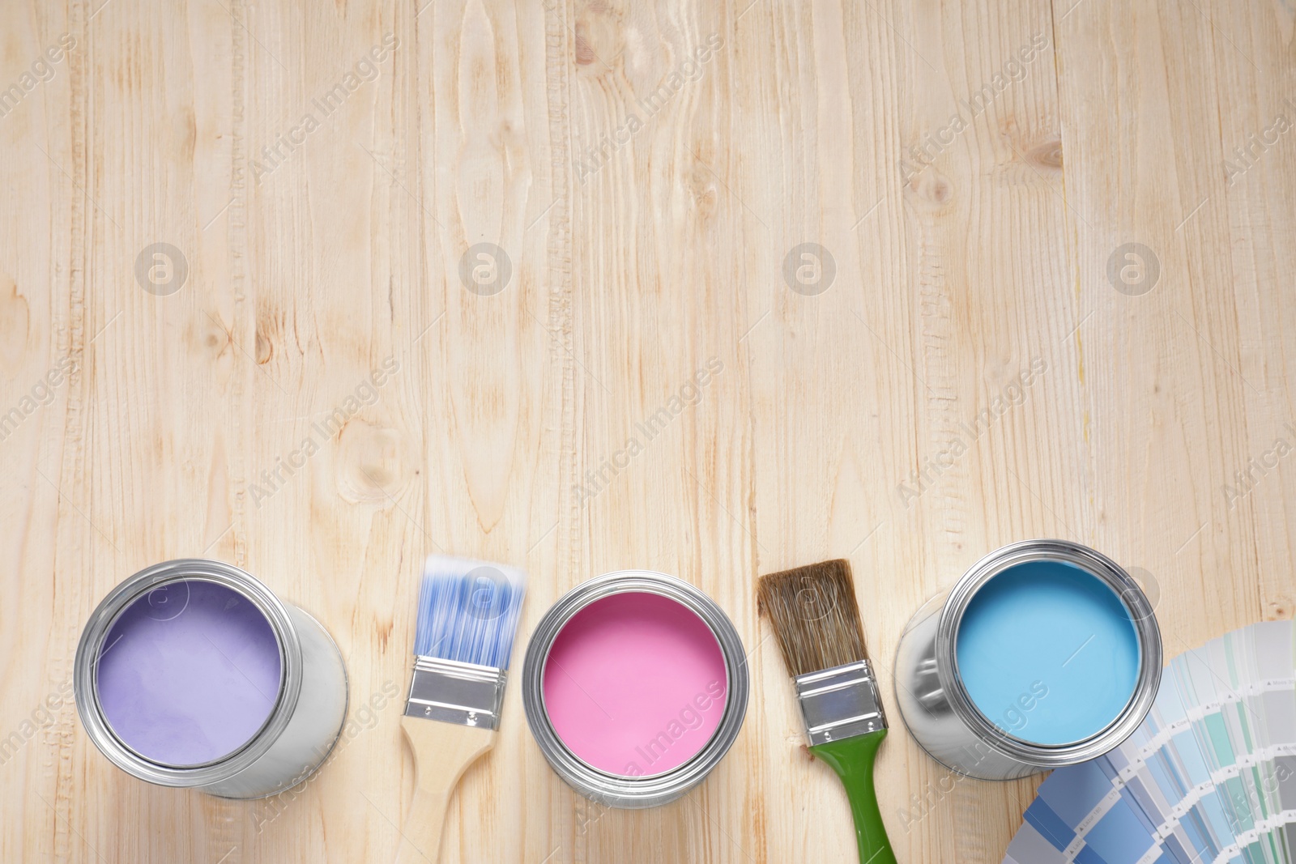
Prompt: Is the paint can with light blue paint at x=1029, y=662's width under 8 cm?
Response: No.

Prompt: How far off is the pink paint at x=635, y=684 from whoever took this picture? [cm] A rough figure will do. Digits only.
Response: 61

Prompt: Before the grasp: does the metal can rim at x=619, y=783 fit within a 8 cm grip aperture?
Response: No.

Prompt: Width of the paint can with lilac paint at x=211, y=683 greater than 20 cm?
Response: No.

